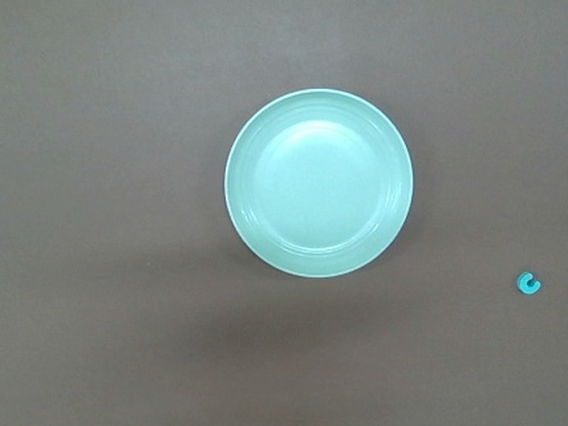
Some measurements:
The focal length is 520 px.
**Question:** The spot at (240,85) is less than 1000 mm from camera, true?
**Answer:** Yes.

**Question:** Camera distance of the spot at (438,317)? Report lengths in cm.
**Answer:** Estimated at 59.1 cm.

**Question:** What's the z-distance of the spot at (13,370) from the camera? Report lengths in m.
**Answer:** I'd say 0.588 m.

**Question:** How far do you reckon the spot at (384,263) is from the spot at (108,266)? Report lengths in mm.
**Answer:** That's roughly 311 mm.

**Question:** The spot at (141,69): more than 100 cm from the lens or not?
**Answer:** No.

